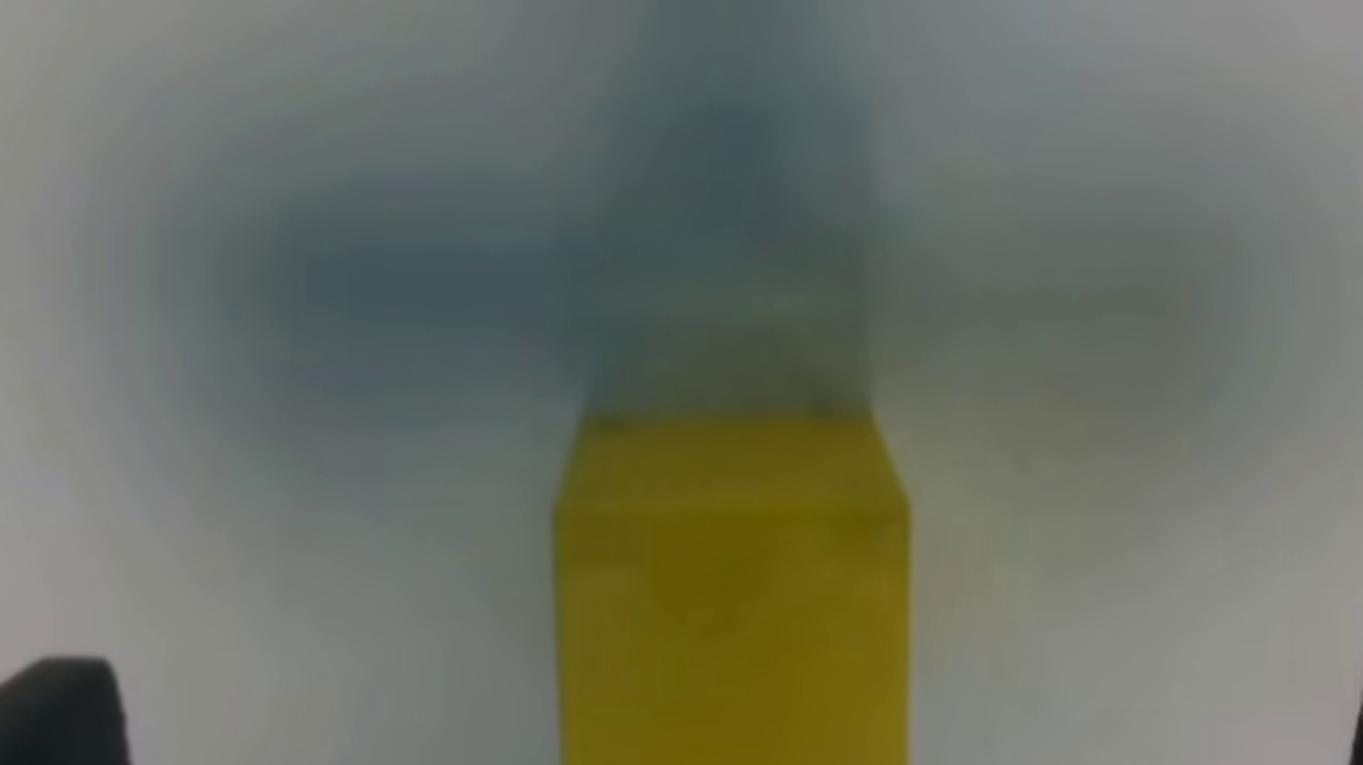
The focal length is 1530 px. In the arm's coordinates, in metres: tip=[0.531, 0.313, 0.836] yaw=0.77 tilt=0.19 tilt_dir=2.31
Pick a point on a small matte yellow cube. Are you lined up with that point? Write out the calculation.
Small matte yellow cube: at (733, 551)
Spot straight below the gripper: (744, 484)
Gap right in the image ~ -0.001 m
Gap up in the image ~ -0.006 m
Image right, in the arm's axes = (cos(yaw), sin(yaw)) = (cos(0.77), sin(0.77)) = (0.718, 0.696)
Image up, in the arm's axes = (-sin(yaw), cos(yaw)) = (-0.696, 0.718)
Move = gap right * image right + gap up * image up = -0.001 * (0.718, 0.696) + (-0.006) * (-0.696, 0.718) = (0.003, -0.005) m
Target = tip + move = (0.531, 0.313) + (0.003, -0.005) = (0.534, 0.308) m
Length of the move = sqrt(0.003**2 + (-0.005)**2) = 0.006 m
Lined up (within 0.02 m)? 0.006 < 0.02, so yes
